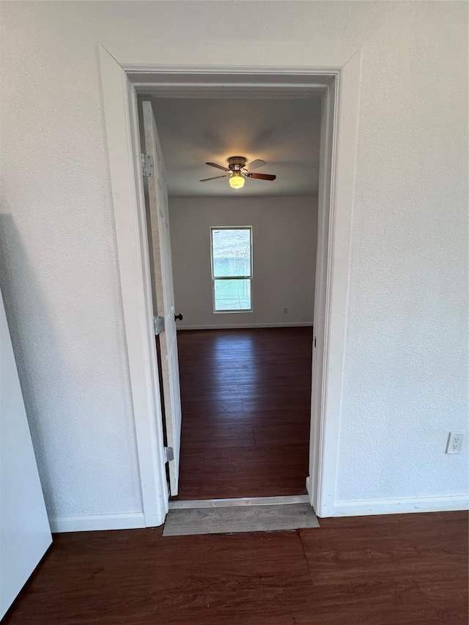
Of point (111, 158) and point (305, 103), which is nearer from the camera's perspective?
point (111, 158)

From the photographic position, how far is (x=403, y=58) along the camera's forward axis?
1.03 metres

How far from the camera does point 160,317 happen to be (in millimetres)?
1371

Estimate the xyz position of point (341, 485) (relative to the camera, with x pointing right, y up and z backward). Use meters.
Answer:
(0.57, -0.92, -1.42)

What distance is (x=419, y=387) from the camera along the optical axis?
1335 millimetres

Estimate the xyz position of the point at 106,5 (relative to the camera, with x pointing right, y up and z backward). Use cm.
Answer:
(-46, 110, -95)

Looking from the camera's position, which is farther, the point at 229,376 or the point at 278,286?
the point at 278,286

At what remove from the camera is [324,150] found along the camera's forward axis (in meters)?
1.20

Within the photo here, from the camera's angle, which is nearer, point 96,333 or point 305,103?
point 96,333

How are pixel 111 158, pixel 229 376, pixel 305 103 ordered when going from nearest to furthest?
pixel 111 158 < pixel 305 103 < pixel 229 376

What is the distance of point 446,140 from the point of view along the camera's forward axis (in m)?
1.11

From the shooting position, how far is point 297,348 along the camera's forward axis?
4.10m

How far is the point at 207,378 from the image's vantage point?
312cm

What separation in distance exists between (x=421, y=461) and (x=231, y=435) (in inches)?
48.8

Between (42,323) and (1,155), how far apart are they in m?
0.68

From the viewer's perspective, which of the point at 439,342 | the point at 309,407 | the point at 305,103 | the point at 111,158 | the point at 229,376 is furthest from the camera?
the point at 229,376

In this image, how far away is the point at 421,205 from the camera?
1.15 m

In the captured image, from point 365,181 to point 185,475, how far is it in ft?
6.32

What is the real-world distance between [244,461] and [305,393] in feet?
3.71

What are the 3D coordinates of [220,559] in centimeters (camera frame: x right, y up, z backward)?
(-7, -116, -125)

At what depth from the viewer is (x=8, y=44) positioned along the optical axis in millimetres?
972

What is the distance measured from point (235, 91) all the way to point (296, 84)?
0.82 feet

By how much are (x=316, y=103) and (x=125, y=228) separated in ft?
5.51
